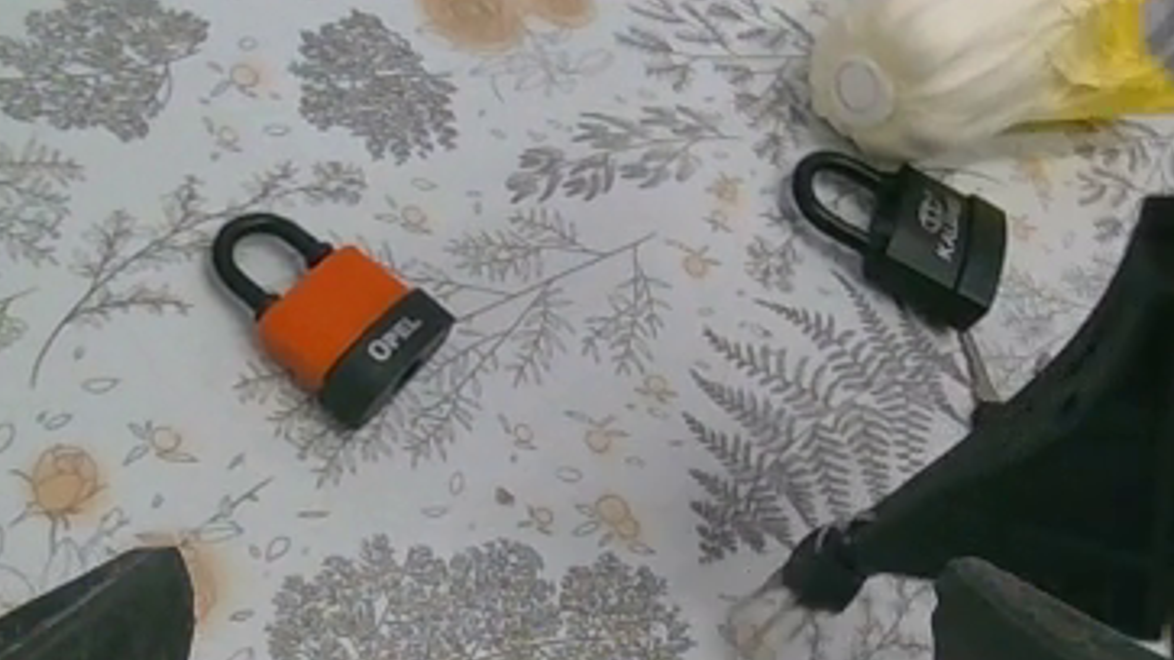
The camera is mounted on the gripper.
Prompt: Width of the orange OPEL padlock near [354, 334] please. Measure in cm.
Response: 4.2 cm

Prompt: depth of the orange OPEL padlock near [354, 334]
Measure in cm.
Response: 36.9 cm

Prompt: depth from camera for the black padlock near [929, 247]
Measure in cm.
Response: 48.8 cm

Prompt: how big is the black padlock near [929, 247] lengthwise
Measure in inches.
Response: 3.4 in

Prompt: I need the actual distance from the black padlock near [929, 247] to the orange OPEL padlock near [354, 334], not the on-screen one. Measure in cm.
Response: 23.7 cm

